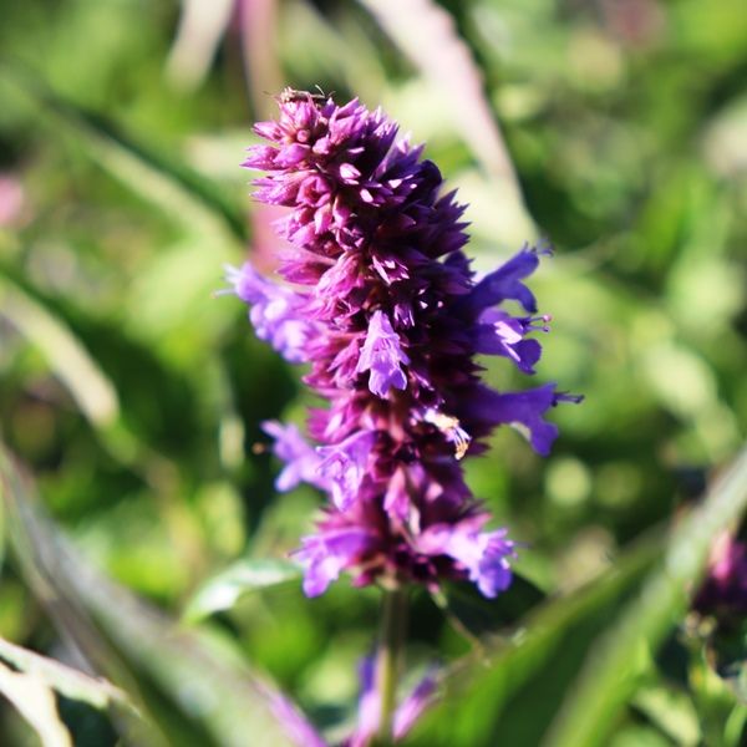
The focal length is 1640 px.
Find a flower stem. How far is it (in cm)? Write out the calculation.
Pixel: (390, 660)
Edges: (382, 746), (395, 588)
Apparent size = sqrt((395 - 382)**2 + (746 - 588)**2) = 159 px
Physical size ~ 1.8 cm
Depth = focal length * physical size / apparent size = 1640 * 1.8 / 159 = 18.6 cm
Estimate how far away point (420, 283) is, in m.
0.169
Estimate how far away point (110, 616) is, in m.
0.148
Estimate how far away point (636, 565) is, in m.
0.144
